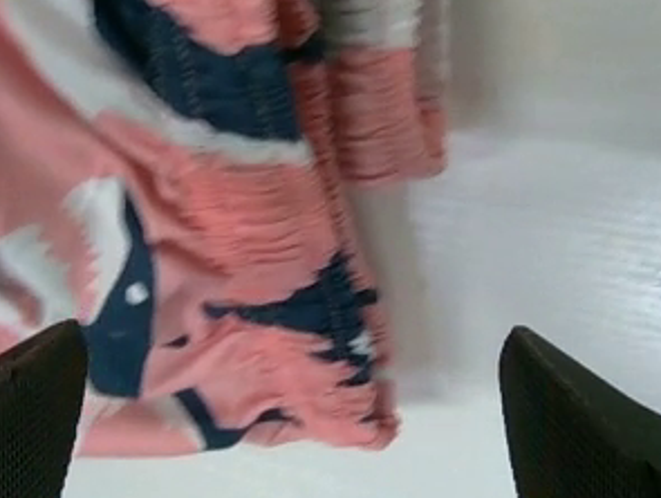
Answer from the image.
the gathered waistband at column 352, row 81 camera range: 6.6 in
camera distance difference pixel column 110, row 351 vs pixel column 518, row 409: 2.7 in
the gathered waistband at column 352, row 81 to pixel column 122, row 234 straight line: 2.3 in
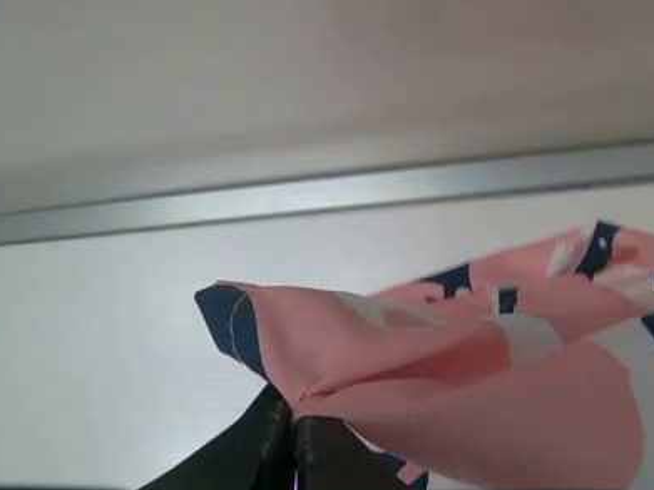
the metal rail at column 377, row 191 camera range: 16.2 in
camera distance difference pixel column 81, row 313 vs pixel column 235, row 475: 13.6 in
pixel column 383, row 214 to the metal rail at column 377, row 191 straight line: 0.6 in
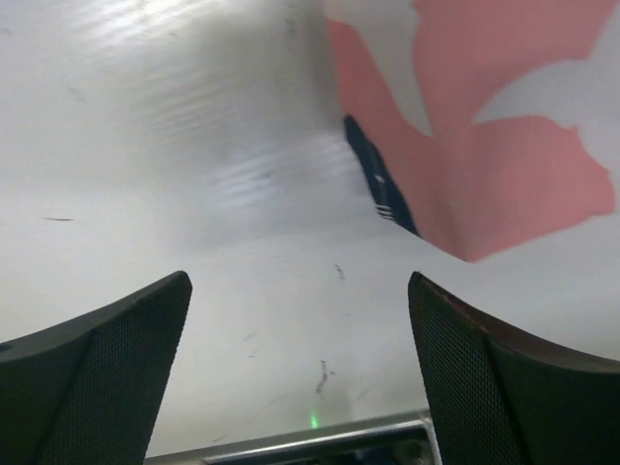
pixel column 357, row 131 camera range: 6.7 in
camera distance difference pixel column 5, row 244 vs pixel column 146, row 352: 3.6 in
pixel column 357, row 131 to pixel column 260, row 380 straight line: 7.6 in
